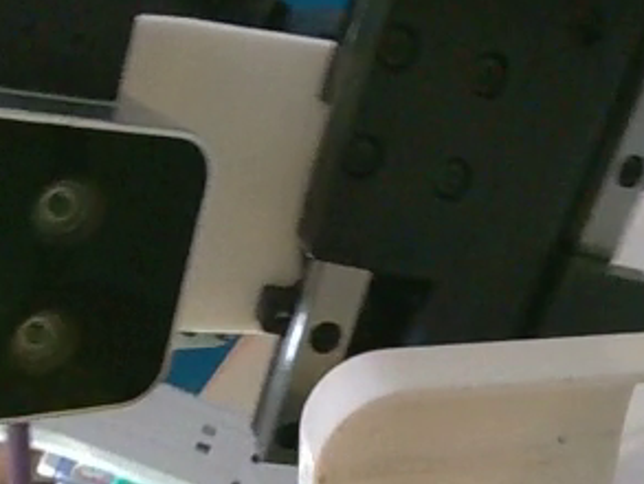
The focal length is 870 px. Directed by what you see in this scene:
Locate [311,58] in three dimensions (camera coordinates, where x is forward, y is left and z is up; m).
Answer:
(0.138, 0.002, 0.028)

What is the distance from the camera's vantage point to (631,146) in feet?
0.478

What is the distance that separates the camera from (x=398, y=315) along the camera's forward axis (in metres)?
0.150

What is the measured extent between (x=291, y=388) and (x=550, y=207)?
0.174 ft

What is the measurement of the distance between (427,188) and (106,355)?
0.054 metres

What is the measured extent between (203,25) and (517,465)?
0.077m

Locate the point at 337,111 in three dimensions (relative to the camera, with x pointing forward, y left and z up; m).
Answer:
(0.130, -0.002, 0.019)

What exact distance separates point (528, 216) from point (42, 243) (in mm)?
76

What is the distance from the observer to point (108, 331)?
0.116 meters

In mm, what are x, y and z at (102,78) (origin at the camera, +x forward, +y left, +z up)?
(111, 28, 21)

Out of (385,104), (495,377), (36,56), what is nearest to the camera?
(495,377)

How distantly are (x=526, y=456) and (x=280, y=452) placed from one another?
7.1cm

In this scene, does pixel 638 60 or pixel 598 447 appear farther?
pixel 638 60

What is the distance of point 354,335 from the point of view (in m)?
0.151

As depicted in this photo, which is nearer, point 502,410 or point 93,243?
point 502,410

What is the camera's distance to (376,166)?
0.430 ft

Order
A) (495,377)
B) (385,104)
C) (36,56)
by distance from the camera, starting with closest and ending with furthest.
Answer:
(495,377)
(36,56)
(385,104)

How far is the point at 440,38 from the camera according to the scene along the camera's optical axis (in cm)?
12.6

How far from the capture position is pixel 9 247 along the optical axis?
0.105 m

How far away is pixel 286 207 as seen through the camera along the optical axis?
146mm

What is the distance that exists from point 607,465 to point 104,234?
2.64 inches

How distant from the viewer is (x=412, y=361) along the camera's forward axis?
85 mm

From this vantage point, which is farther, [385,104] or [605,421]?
[385,104]
